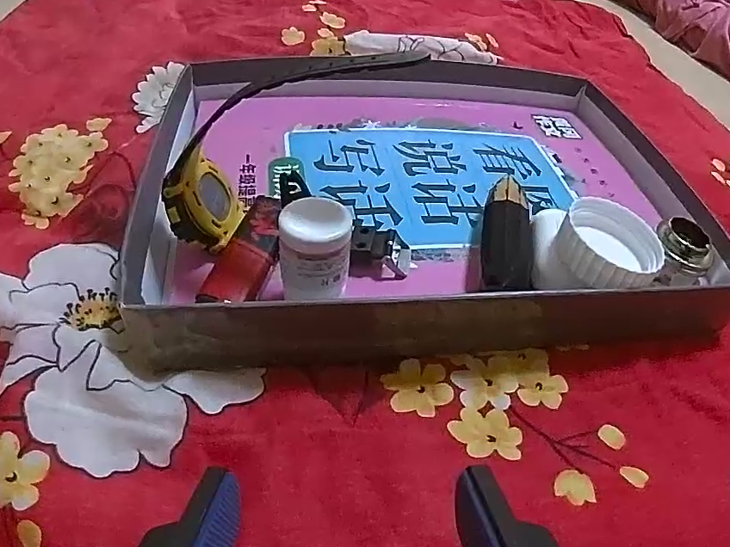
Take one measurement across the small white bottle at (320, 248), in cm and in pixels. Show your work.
Real span ≈ 2.6 cm
Edge pixels: (280, 248), (350, 248)
Span in pixels = 350 − 280 = 70 px
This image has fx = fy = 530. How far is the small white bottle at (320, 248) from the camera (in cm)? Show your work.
Distance from the camera = focal length × real span / span in pixels = 530 × 2.6 / 70 = 19.7 cm
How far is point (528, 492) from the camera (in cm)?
18.3
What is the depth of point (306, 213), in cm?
19.1
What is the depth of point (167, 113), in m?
0.268
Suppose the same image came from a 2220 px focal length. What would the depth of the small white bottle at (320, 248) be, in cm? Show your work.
Distance from the camera = focal length × real span / span in pixels = 2220 × 2.6 / 70 = 82.5 cm
